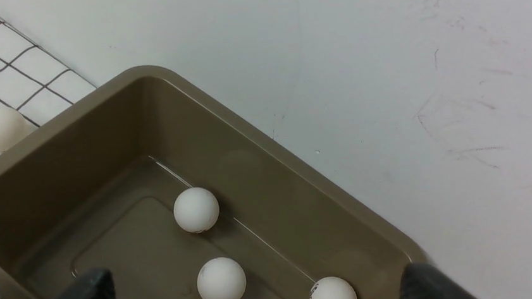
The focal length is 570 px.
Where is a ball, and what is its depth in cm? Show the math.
Position in the image: (220, 279)
Edges: (200, 272), (243, 293)
Span in pixels = sqrt((243 - 200)^2 + (293 - 272)^2) = 48 px
Physical span: about 3.9 cm
Depth = focal length * physical span / span in pixels = 570 * 3.9 / 48 = 46.3 cm
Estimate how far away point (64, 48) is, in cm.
60.3
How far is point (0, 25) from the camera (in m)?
0.64
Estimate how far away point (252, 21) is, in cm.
42.6
